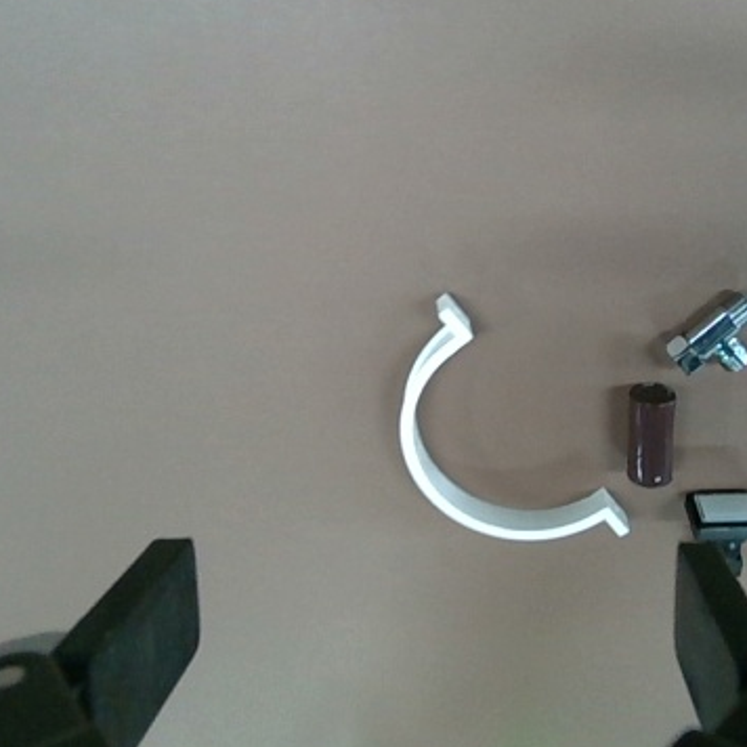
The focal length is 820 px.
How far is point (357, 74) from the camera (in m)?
0.46
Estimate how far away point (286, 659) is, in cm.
59.6
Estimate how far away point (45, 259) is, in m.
0.49
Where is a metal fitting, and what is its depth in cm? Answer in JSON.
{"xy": [712, 343], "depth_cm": 49.6}
